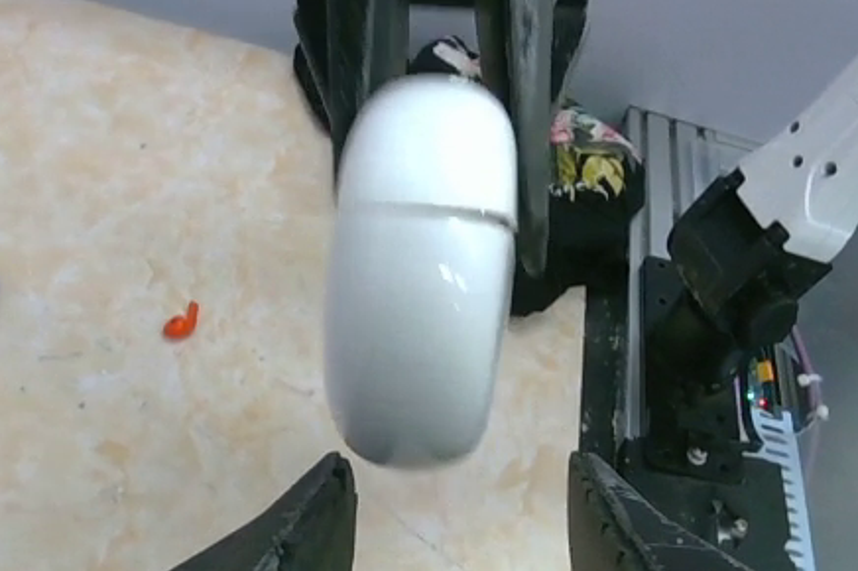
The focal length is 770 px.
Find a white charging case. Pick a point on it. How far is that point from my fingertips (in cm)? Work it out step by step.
Where the fingertips would meet: pixel (463, 474), depth ≈ 14.9 cm
White charging case: pixel (420, 270), depth ≈ 7.8 cm
Ahead = object depth − fingertip depth = 7.8 − 14.9 = -7.1 cm
Right of the fingertips ≈ -0.5 cm
Down from the fingertips ≈ -3.0 cm
Distance = √(ahead² + right² + down²) = √((-7.1)² + (-0.5)² + (-3.0)²) = 7.7 cm
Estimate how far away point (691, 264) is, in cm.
47.3
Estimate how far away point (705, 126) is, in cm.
76.0
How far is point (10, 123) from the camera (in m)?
0.572
